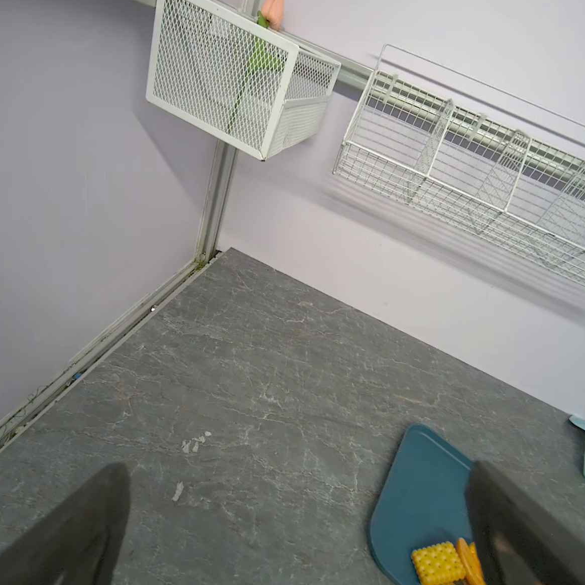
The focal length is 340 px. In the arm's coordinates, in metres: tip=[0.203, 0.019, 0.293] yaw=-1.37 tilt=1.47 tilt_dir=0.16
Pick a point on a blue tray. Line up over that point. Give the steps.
Blue tray: at (421, 516)
Going straight down, the gripper lands: below the picture
Gap right in the picture ≈ 0.269 m
Gap up in the picture ≈ 0.153 m
Picture right, in the arm's axes = (cos(yaw), sin(yaw)) = (cos(-1.37), sin(-1.37)) = (0.199, -0.980)
Picture up, in the arm's axes = (-sin(yaw), cos(yaw)) = (0.980, 0.199)
Move = gap right × picture right + gap up × picture up = 0.269 × (0.199, -0.980) + 0.153 × (0.980, 0.199) = (0.203, -0.233) m
Target = tip + move = (0.203, 0.019) + (0.203, -0.233) = (0.406, -0.214) m
Length of the move = √(0.203² + (-0.233)²) = 0.309 m
Lined up to begin with (within 0.02 m)? 0.309 ≥ 0.02, so no
